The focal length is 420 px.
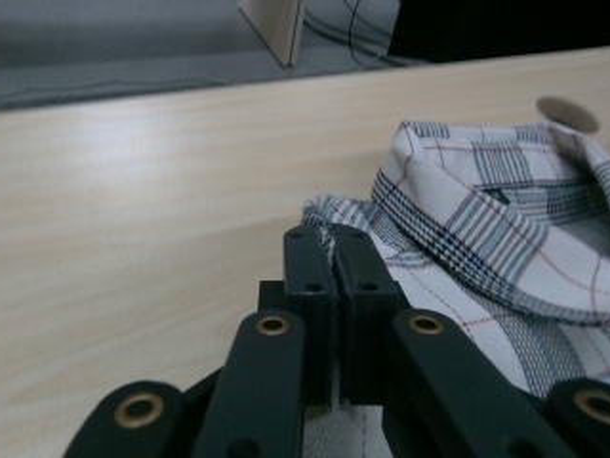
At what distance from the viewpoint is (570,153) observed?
243 millimetres

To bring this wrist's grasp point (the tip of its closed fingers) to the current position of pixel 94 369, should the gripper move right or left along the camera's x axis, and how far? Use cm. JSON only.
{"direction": "left", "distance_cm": 8.2}

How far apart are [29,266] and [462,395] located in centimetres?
17.8

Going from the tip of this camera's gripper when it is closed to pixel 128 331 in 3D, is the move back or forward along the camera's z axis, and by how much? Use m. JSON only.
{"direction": "forward", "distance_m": 0.043}

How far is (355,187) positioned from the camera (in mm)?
233

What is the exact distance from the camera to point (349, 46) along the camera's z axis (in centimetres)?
185.1

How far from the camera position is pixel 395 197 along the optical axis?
0.684ft

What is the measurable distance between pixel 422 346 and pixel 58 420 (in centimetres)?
13.0

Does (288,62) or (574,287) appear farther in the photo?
(288,62)

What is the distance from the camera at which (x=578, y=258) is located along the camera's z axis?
0.188 metres

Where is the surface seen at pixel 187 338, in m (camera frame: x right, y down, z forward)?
(-0.046, 0.043, 0.159)

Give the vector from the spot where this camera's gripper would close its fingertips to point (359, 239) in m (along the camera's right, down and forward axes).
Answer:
(0.010, -0.005, 0.000)

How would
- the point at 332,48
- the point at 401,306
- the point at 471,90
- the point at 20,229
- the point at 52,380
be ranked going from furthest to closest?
1. the point at 332,48
2. the point at 471,90
3. the point at 20,229
4. the point at 52,380
5. the point at 401,306

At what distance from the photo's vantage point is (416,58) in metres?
1.536

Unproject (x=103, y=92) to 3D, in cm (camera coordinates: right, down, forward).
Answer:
(-67.5, -45.8, 135.6)

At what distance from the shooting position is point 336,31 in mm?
1905

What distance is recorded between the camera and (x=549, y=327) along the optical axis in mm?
184

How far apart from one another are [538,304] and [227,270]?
0.136m

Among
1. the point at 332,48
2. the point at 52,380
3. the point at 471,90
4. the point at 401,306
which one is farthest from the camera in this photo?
the point at 332,48

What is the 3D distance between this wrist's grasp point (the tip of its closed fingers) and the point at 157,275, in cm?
9.2

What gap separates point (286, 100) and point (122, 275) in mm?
165

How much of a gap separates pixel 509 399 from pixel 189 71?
165.9 centimetres

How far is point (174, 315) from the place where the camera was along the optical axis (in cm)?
16.4

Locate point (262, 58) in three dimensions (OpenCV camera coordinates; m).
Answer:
(-0.177, -0.698, 1.684)

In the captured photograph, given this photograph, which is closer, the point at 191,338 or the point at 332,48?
the point at 191,338

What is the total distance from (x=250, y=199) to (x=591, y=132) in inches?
10.89

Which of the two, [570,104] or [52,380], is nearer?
[52,380]
